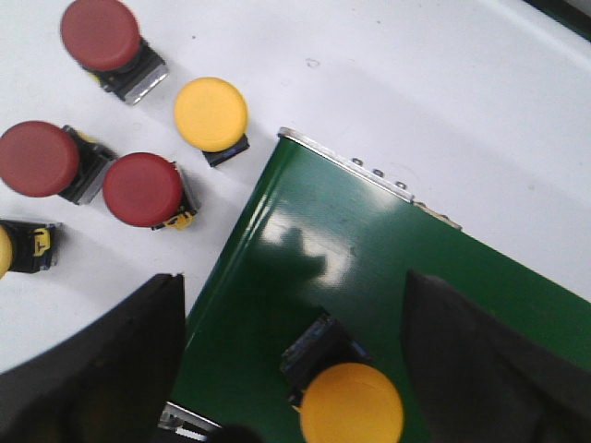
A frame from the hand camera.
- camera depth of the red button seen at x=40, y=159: 8.8 inches
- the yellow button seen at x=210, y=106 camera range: 9.1 inches
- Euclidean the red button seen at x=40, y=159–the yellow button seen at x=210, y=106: 3.4 inches
